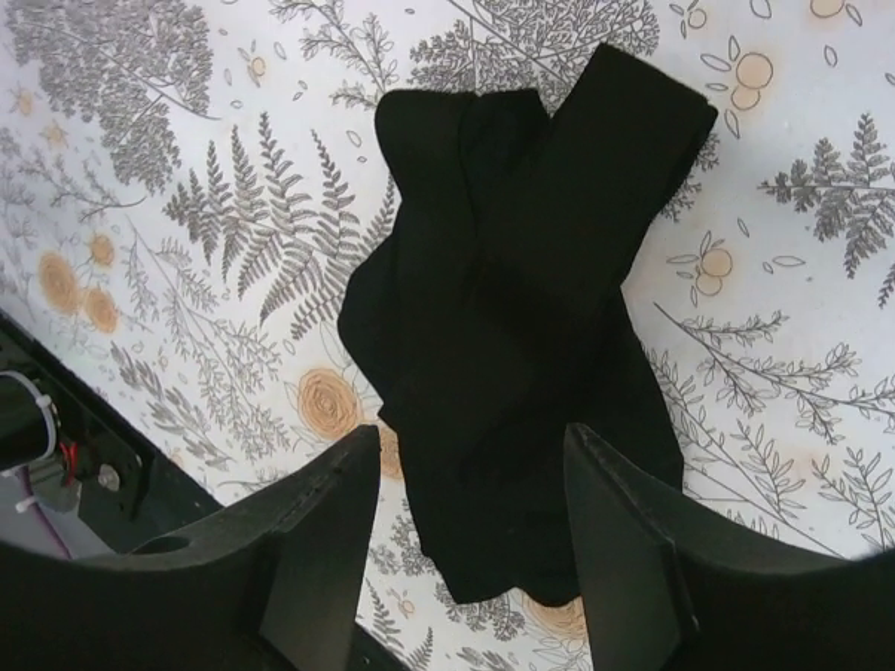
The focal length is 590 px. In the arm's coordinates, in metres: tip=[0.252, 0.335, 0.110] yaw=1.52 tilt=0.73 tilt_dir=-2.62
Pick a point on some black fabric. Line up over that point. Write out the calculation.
Black fabric: pixel (486, 326)
Spot straight below the gripper: (549, 377)
Offset right in the picture ≈ -0.024 m
Offset up in the picture ≈ 0.015 m
Picture right, in the arm's axes = (cos(yaw), sin(yaw)) = (cos(1.52), sin(1.52)) = (0.051, 0.999)
Picture up, in the arm's axes = (-sin(yaw), cos(yaw)) = (-0.999, 0.051)
Move = offset right * picture right + offset up * picture up = -0.024 * (0.051, 0.999) + 0.015 * (-0.999, 0.051) = (-0.016, -0.023) m
Goal = tip + move = (0.252, 0.335) + (-0.016, -0.023) = (0.236, 0.312) m
Length of the move = sqrt((-0.016)^2 + (-0.023)^2) = 0.028 m
Lined up already (within 0.02 m)? 0.028 >= 0.02, so no
